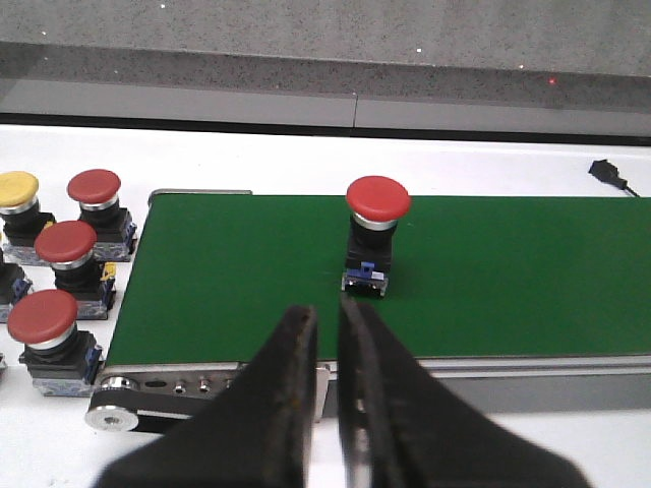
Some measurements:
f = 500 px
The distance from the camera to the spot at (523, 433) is 0.342 m.
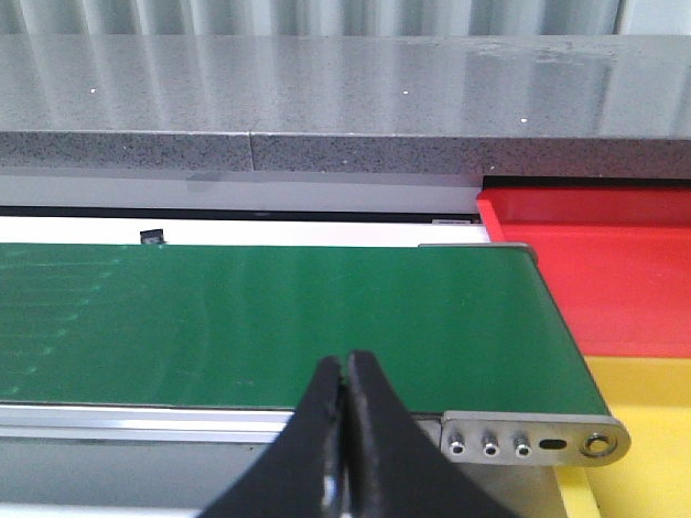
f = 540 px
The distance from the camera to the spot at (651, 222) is 0.529 m.
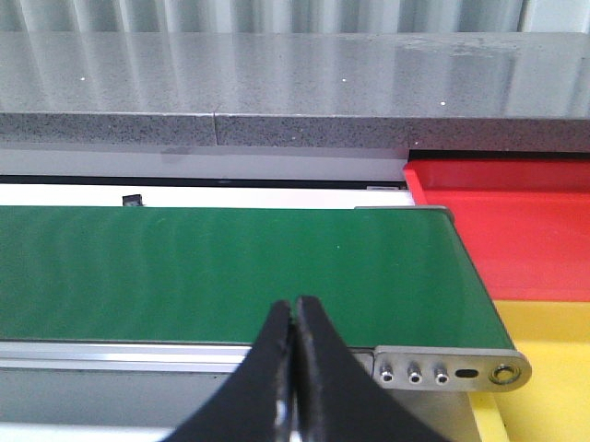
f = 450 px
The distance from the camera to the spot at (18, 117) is 0.530 m.
